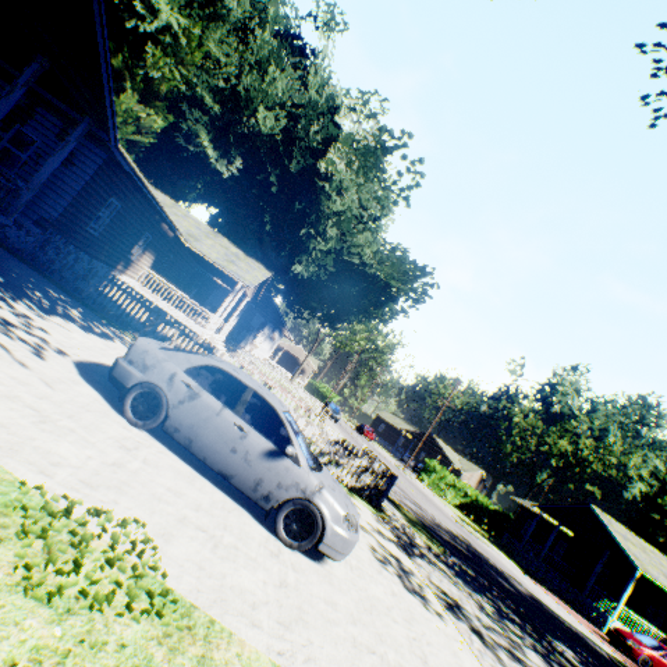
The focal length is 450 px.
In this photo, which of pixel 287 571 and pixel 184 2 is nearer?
pixel 287 571

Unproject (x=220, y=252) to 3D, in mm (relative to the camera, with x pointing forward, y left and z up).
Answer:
(26169, 6869, 4929)

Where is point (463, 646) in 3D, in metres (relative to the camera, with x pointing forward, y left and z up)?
(8.32, -2.19, -5.37)

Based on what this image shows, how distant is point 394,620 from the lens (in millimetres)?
7190

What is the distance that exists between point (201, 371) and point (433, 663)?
537cm

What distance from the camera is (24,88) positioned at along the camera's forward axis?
338 inches

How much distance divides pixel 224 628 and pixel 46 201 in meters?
15.0

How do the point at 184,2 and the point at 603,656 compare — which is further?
the point at 184,2

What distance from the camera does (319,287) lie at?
34.6 meters

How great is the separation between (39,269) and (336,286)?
2089 centimetres

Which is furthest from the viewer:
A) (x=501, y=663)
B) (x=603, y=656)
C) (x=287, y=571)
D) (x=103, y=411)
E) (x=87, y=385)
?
(x=603, y=656)

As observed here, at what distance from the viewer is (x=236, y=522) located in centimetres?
634

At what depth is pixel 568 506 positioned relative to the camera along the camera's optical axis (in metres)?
37.3

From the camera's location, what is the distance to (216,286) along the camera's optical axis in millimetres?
37819

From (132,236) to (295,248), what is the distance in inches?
463

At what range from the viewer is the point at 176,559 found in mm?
4501

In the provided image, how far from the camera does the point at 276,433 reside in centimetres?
715

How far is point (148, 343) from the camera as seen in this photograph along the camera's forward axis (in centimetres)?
732

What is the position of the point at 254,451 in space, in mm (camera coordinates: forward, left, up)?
(6948, 1249, -1804)

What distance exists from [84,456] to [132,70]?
3005 cm

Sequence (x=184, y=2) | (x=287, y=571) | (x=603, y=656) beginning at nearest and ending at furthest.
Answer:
(x=287, y=571) < (x=603, y=656) < (x=184, y=2)

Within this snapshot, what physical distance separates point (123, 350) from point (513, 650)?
11.2m
